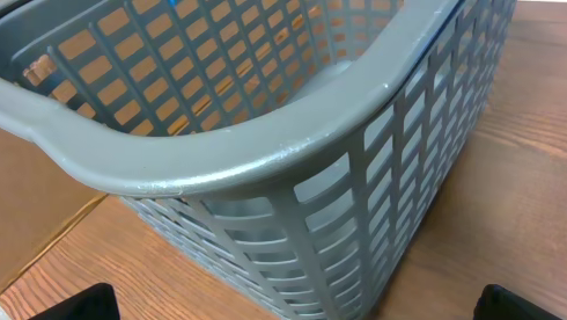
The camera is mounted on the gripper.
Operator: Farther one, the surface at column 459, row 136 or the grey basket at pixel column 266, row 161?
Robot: It would be the surface at column 459, row 136.
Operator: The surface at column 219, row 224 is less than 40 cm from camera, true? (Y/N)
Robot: Y
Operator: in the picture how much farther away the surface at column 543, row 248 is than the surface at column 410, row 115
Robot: Approximately 13 cm.
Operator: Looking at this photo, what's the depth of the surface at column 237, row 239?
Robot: Close to 17 cm.
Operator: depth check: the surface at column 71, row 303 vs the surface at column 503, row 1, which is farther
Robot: The surface at column 503, row 1 is more distant.
